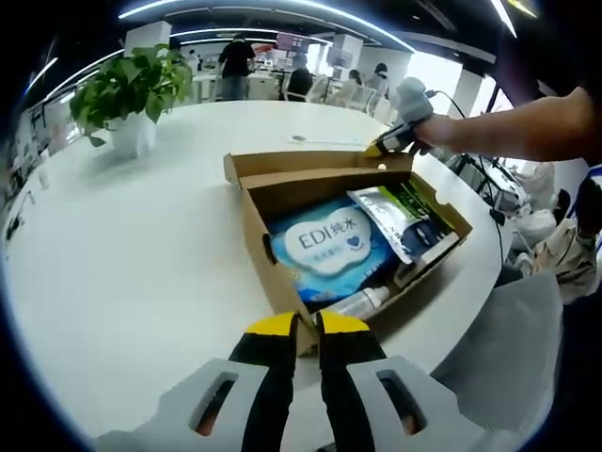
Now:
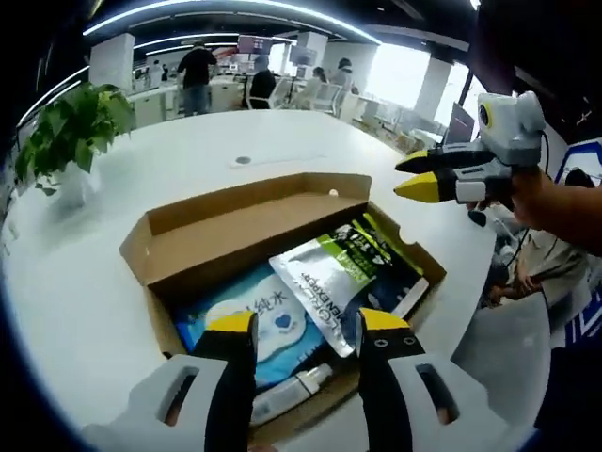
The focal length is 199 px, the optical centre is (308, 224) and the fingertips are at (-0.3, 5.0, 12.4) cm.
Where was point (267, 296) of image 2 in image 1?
[340, 221]
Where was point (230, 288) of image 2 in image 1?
[309, 213]
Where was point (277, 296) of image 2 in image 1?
[349, 222]
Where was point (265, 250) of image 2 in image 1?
[341, 186]
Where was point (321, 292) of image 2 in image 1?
[385, 218]
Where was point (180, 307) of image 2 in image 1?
[267, 221]
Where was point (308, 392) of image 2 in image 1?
[373, 306]
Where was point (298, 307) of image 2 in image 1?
[365, 231]
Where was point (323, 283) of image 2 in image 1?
[386, 213]
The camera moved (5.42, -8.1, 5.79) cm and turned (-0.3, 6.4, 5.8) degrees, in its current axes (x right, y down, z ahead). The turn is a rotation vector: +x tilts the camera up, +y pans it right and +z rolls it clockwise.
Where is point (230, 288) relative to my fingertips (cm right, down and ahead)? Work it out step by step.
Match in image 1: (309, 213)
Lens distortion: too large to triangulate
Depth by eye ≈ 18.9 cm
Right of the camera ≈ -8.1 cm
Down from the camera ≈ 6.7 cm
Offset = (right, down, depth) − fingertips = (-8.1, 6.7, 18.9) − (-0.3, 5.0, 12.4) = (-7.8, 1.7, 6.5) cm
If I closed now, would that point be between the fingertips? no
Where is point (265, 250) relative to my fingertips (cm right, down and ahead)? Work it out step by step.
Match in image 1: (341, 186)
Lens distortion: small
Without the rotation = (341, 186) rotated by (0.3, -6.4, -5.8) degrees = (315, 183)
Parallax in y = 183 − 250 = -67 px
Pixels from centre = 183 − 224 = -41 px
Depth = (focal length × move down − pixels from centre × move ahead) / parallax = (199 × (-8.1) − (-41) × 5.79) / (-67) = (-1611.9 − (-237.39)) / (-67) = -1374.51 / (-67) = 20.5 cm
Right of the camera ≈ -4.5 cm
Down from the camera ≈ 2.8 cm
Offset = (right, down, depth) − fingertips = (-4.5, 2.8, 20.5) − (-0.3, 5.0, 12.4) = (-4.2, -2.2, 8.1) cm
If I closed now, would that point be between the fingertips? no
